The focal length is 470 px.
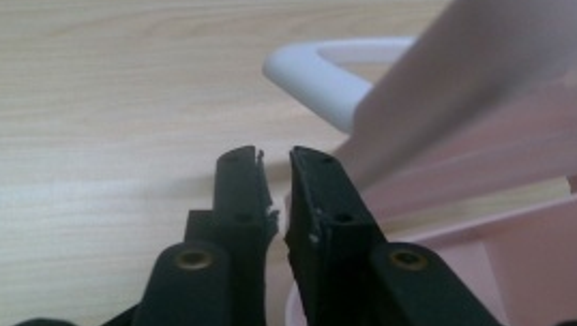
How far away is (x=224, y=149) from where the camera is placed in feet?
1.095

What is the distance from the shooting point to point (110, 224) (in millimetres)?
295

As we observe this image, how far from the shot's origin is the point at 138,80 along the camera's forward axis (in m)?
0.321

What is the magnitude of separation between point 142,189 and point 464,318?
0.272m

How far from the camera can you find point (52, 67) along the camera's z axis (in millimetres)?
302

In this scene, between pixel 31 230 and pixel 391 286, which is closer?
pixel 391 286

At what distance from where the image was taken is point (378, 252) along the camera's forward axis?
0.258 ft

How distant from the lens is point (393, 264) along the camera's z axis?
7.5 centimetres

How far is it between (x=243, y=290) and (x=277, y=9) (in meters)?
0.326

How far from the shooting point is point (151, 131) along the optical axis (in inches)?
12.49

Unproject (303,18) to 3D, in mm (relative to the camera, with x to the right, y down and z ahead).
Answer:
(11, -117, 379)

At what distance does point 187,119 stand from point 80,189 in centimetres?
8.9

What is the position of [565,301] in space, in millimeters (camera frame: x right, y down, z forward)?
(181, 92, 333)

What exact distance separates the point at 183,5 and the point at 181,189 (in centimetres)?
14.2

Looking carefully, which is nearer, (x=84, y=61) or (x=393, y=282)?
(x=393, y=282)

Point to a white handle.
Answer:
[318, 78]

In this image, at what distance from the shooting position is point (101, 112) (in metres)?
0.308

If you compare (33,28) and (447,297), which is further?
(33,28)
